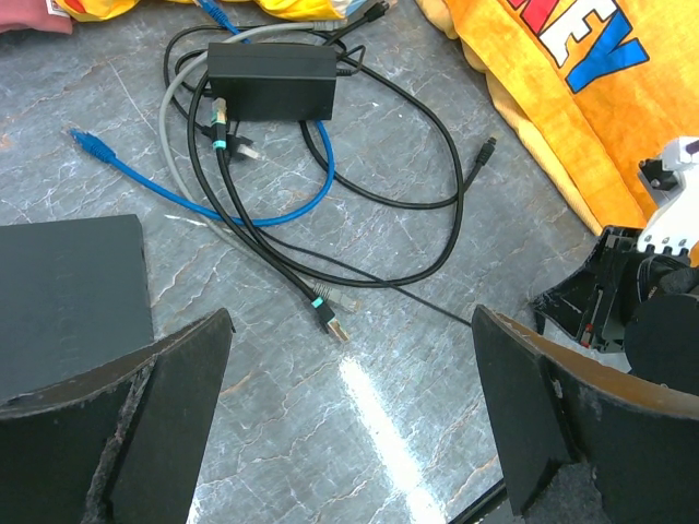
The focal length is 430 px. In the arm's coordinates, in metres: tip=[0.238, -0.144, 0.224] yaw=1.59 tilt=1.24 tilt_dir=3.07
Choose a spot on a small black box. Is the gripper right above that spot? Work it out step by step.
Small black box: pixel (265, 81)
Where the gripper would land: (284, 375)
Gap right in the image ≈ -0.035 m
Gap up in the image ≈ 0.228 m
Image right, in the arm's axes = (cos(yaw), sin(yaw)) = (cos(1.59), sin(1.59)) = (-0.019, 1.000)
Image up, in the arm's axes = (-sin(yaw), cos(yaw)) = (-1.000, -0.019)
Move = gap right × image right + gap up × image up = -0.035 × (-0.019, 1.000) + 0.228 × (-1.000, -0.019) = (-0.227, -0.039) m
Goal = tip + move = (0.238, -0.144) + (-0.227, -0.039) = (0.011, -0.183) m
Distance to move = √((-0.227)² + (-0.039)²) = 0.230 m
Lined up (within 0.02 m)? 0.230 ≥ 0.02, so no
